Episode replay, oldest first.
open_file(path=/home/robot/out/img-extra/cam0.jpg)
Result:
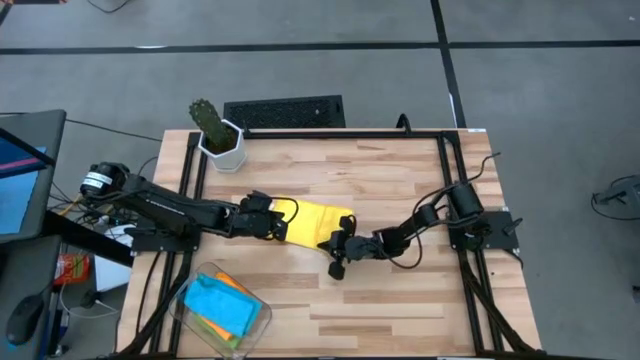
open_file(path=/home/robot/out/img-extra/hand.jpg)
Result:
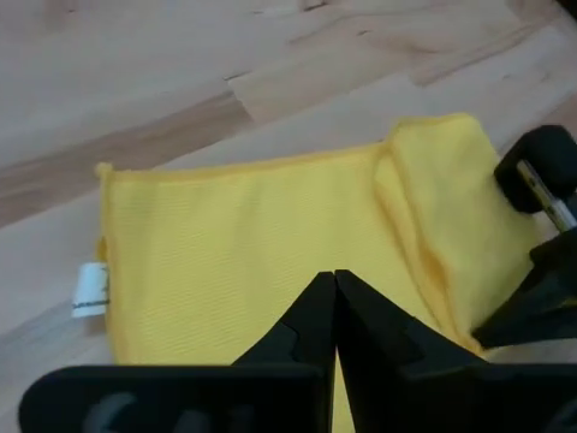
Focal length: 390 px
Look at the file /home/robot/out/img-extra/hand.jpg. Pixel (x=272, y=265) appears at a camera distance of 20.6 cm.
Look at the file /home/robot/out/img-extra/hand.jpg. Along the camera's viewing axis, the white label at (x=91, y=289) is 17.4 cm out.
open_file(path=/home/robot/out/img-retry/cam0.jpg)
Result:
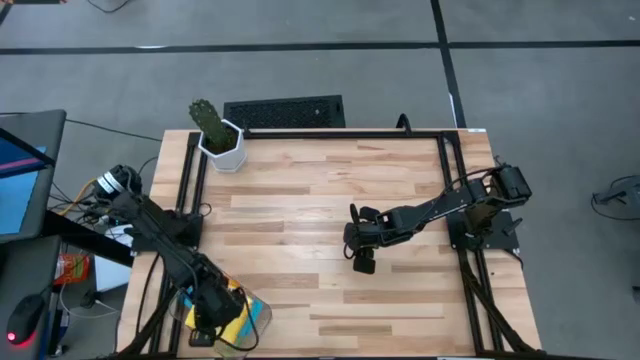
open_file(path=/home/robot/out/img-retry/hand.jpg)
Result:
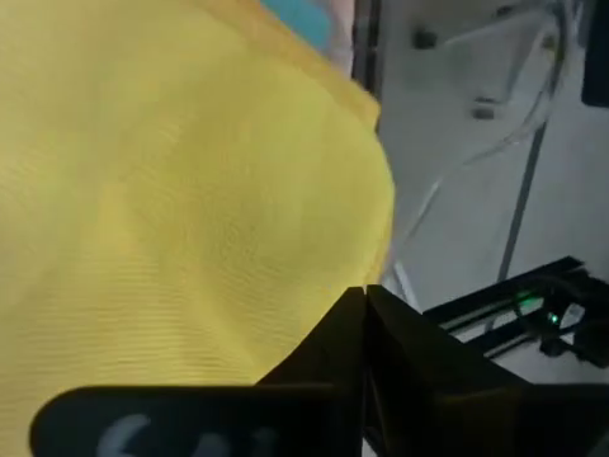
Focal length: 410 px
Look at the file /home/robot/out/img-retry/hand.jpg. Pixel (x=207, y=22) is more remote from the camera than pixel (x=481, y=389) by 11.1 cm.
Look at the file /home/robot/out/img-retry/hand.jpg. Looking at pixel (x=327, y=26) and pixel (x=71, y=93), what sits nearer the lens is pixel (x=71, y=93).
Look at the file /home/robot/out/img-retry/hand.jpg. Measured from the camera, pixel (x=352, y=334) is 7.5 cm away.
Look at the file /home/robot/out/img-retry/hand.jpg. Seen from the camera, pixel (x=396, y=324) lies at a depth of 7.9 cm.
